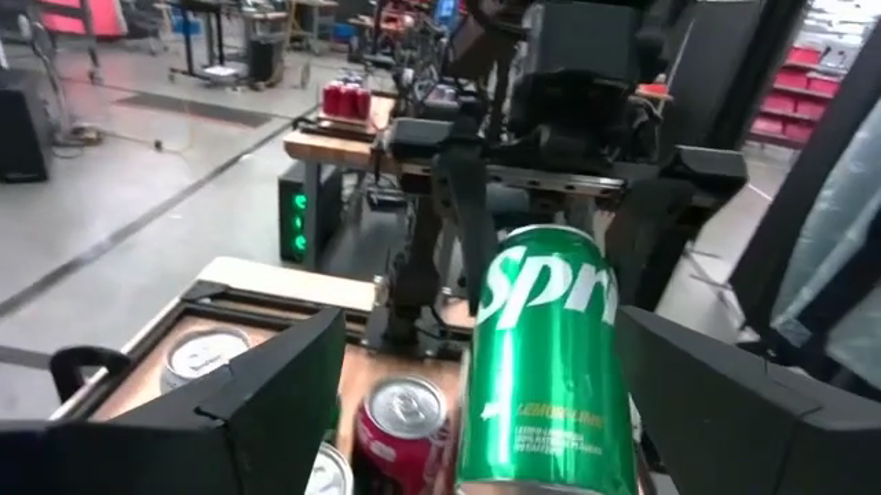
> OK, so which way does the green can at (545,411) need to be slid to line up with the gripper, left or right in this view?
left
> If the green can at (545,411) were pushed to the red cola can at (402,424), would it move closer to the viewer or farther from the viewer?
farther
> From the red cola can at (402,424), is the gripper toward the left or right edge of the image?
right
